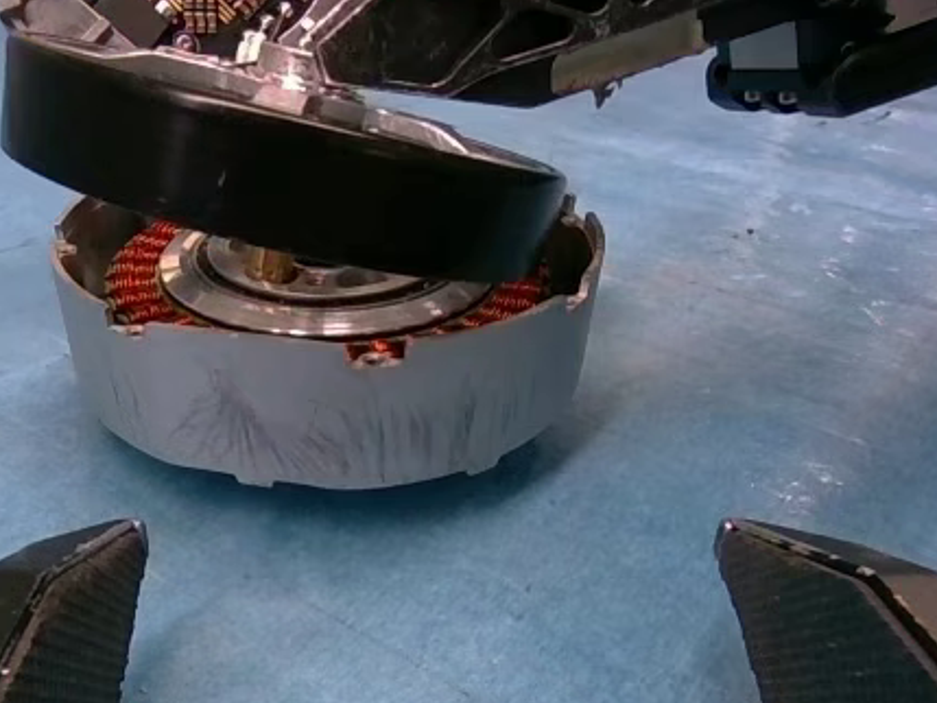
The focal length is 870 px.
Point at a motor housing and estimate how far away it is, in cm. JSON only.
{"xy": [330, 374], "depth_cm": 11.7}
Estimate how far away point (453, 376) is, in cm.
12.1
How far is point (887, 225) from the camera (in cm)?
24.9
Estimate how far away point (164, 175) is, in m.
0.098
